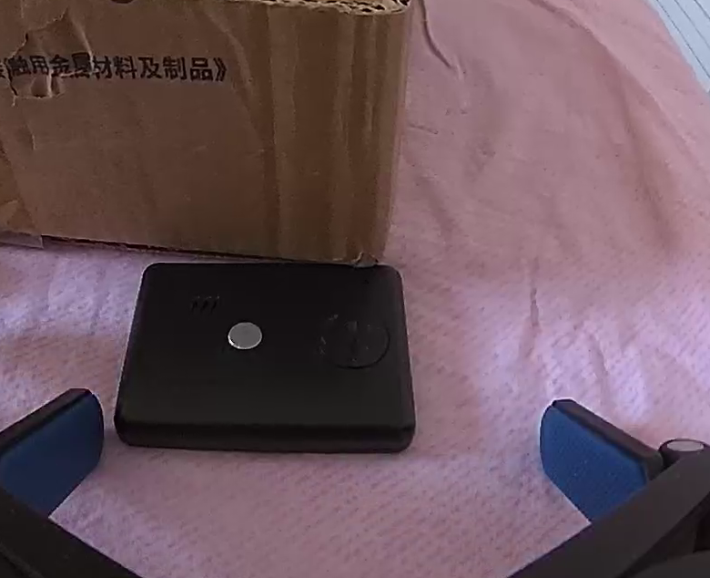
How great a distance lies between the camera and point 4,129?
14.8 centimetres

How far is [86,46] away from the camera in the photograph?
0.130 metres

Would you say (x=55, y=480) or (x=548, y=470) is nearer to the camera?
(x=55, y=480)

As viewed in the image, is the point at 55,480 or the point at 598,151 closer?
the point at 55,480

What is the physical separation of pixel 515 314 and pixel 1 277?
0.144 meters

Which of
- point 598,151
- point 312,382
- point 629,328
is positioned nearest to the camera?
point 312,382

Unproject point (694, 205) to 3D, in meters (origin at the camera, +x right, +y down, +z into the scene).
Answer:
(0.113, -0.026, 0.205)

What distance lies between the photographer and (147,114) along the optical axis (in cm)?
14.2

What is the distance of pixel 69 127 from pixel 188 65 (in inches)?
1.44

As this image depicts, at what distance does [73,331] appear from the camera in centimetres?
16.7

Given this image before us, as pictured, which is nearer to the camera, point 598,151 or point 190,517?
point 190,517

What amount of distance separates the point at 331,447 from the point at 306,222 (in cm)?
5.4

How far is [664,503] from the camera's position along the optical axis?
0.074m

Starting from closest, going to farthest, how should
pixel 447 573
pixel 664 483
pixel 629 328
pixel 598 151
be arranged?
1. pixel 664 483
2. pixel 447 573
3. pixel 629 328
4. pixel 598 151

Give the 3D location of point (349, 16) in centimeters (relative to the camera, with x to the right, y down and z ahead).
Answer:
(-0.1, -5.2, 12.2)

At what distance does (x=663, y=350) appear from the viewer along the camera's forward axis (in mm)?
172

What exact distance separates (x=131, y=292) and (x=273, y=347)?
46 mm

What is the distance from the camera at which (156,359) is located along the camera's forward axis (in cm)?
15.4

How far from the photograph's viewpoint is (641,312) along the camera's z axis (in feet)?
0.591

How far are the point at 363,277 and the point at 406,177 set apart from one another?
5.0 centimetres

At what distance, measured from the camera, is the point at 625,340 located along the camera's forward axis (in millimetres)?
174

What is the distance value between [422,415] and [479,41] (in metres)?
0.178

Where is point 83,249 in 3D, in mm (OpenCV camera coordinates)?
(-78, -11, 184)
